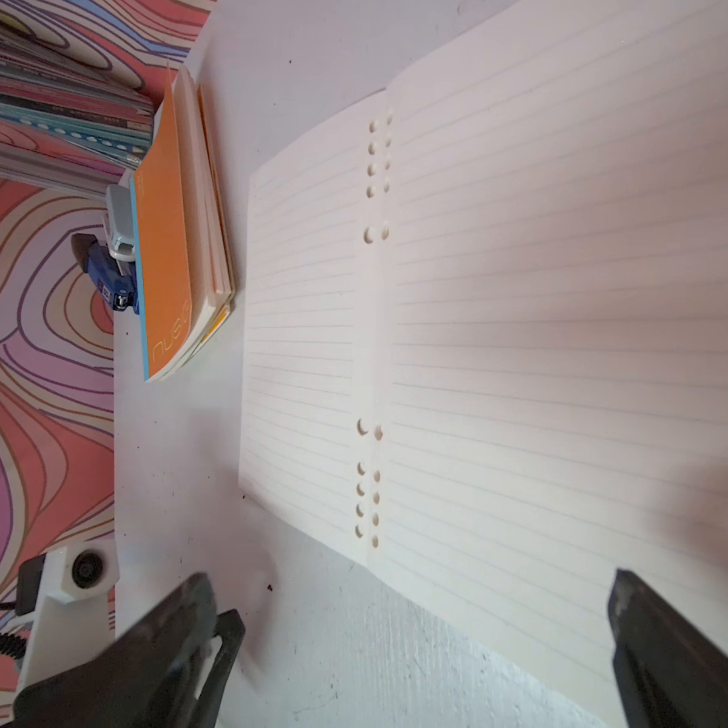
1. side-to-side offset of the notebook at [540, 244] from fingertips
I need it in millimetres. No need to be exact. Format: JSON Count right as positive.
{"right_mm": 41}
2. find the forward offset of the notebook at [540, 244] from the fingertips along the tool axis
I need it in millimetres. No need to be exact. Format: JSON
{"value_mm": 77}
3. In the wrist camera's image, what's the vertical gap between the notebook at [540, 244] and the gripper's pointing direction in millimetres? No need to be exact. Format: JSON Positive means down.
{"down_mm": -60}
